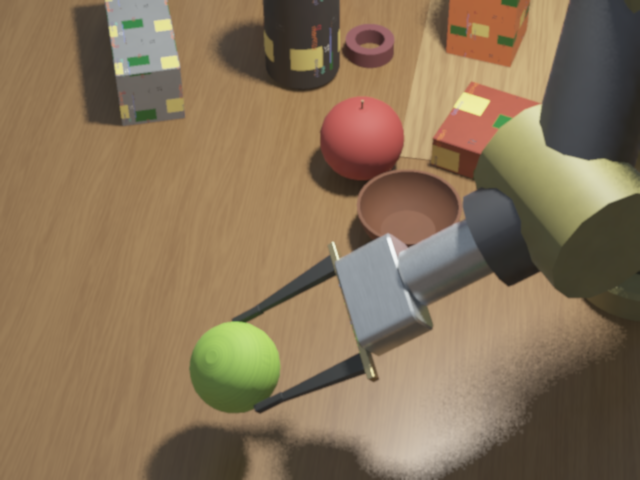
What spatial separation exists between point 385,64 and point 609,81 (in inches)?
22.20

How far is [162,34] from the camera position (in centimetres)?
152.2

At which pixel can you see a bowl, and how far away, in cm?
(408, 205), 143.4 cm

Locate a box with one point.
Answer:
(145, 61)

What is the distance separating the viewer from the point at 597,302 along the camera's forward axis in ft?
4.406

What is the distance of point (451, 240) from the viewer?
3.656ft

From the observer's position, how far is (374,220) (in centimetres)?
141.7

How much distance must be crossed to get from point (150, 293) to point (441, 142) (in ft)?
1.061

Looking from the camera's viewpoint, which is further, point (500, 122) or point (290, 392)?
point (500, 122)

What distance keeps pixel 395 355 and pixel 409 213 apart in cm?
17.4

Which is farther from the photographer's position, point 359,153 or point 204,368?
point 359,153

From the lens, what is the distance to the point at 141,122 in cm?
152.8

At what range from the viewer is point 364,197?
1.409 m

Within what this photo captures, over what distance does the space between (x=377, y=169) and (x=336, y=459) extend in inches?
12.61

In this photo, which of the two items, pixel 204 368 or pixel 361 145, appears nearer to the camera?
pixel 204 368

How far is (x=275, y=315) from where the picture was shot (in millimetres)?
1348

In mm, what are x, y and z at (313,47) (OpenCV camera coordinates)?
(-7, -198, 1519)

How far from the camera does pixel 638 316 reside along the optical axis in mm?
1330

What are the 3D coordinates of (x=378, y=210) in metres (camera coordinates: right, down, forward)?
(0.056, -0.028, 1.425)
